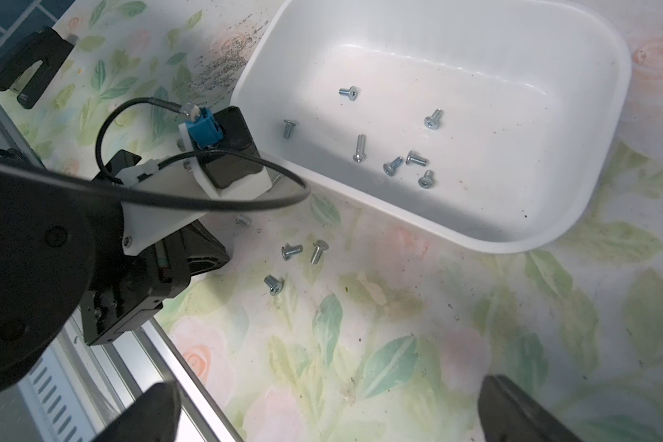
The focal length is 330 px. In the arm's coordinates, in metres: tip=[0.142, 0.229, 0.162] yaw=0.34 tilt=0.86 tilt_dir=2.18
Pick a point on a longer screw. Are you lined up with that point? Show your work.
Longer screw: at (320, 245)
Where the gripper would land if it went straight down: (382, 358)
Gap right in the image ≈ -0.046 m
Gap up in the image ≈ 0.080 m
Image right, in the arm's axes = (cos(yaw), sin(yaw)) = (cos(0.34), sin(0.34)) = (0.943, 0.333)
Image up, in the arm's axes = (-sin(yaw), cos(yaw)) = (-0.333, 0.943)
Move = gap right × image right + gap up × image up = -0.046 × (0.943, 0.333) + 0.080 × (-0.333, 0.943) = (-0.070, 0.060) m
Target = tip + move = (0.142, 0.229) + (-0.070, 0.060) = (0.072, 0.289) m
Length of the move = √((-0.070)² + 0.060²) = 0.092 m
Lined up (within 0.02 m)? 0.092 ≥ 0.02, so no
